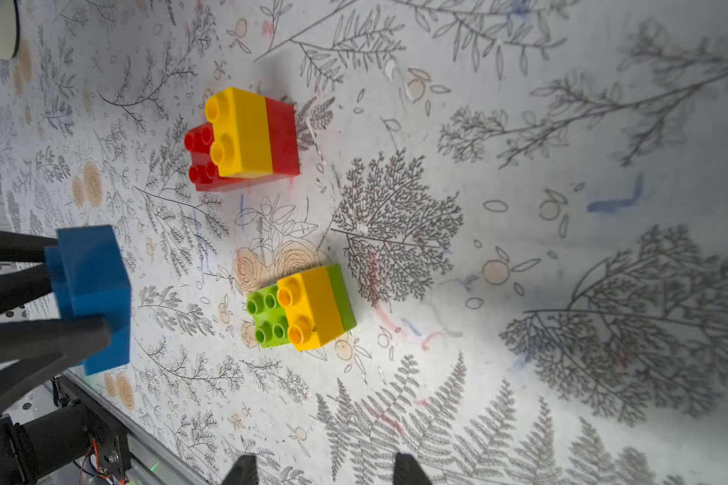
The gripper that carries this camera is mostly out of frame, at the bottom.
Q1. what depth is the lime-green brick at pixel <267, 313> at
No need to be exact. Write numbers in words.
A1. nineteen centimetres

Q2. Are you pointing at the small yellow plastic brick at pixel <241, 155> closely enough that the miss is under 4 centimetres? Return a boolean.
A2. false

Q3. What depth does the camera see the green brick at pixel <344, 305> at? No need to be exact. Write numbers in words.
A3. sixteen centimetres

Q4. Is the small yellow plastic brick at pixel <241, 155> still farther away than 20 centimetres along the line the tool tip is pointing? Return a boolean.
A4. false

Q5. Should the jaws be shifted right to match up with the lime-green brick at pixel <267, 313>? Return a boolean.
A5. false

